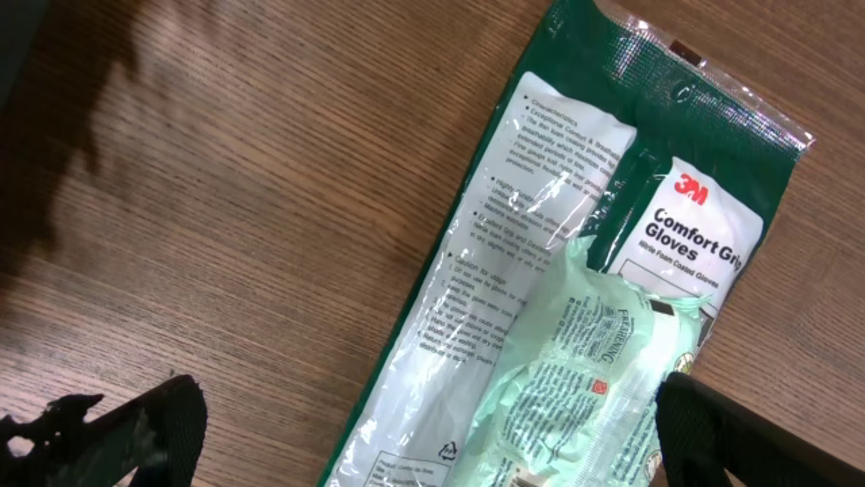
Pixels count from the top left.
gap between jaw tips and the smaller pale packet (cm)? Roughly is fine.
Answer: Roughly 8 cm.
